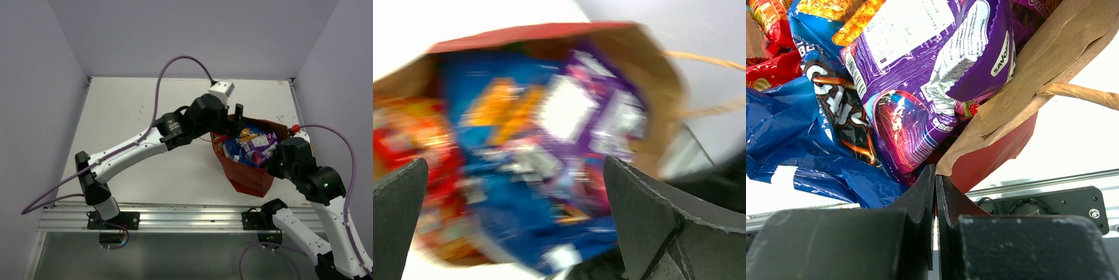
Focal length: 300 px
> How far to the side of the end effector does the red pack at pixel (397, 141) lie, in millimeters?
104 mm left
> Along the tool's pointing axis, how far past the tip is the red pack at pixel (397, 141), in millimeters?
~67 mm
